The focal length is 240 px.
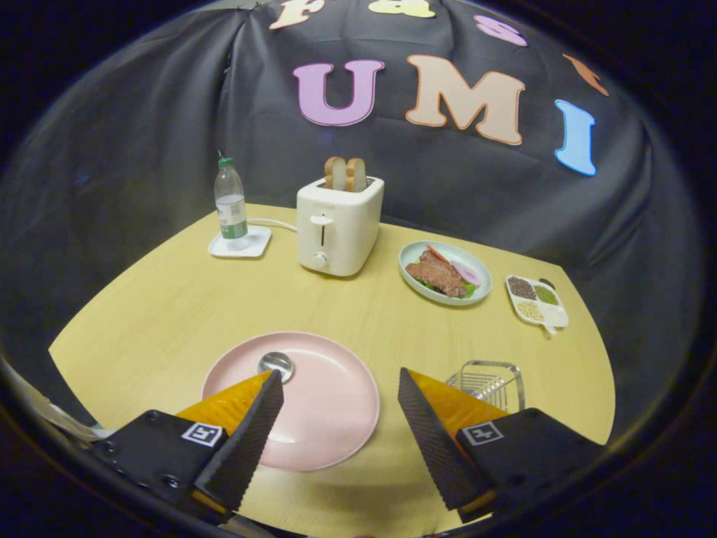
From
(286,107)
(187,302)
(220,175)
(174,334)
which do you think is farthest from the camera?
(286,107)

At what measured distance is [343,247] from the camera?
0.427 m

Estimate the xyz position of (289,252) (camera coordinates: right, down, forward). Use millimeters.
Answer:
(-155, -44, 536)

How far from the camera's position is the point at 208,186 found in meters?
0.808

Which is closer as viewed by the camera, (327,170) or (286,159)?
(327,170)

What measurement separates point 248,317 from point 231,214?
264mm

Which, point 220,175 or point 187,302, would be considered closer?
point 187,302

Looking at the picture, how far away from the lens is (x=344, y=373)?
11.40 inches

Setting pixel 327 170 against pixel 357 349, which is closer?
pixel 357 349

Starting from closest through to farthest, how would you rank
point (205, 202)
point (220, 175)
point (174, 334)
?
point (174, 334) < point (220, 175) < point (205, 202)

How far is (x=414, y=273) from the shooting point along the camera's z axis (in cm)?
46.9

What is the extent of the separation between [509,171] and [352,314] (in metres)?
0.666

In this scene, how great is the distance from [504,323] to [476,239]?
0.437m

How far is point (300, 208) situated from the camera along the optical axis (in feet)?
1.337

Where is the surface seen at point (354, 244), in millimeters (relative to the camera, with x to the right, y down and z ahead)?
(-7, -49, 430)

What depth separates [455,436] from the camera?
6.7 centimetres

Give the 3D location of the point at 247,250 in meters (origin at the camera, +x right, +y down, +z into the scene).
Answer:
(-0.252, -0.050, 0.516)

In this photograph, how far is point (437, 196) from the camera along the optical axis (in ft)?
2.348

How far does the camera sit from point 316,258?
1.456 ft

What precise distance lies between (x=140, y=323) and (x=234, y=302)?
0.200m

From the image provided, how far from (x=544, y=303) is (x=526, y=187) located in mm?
425

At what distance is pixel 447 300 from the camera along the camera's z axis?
41.8 centimetres

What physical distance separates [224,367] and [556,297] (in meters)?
0.703
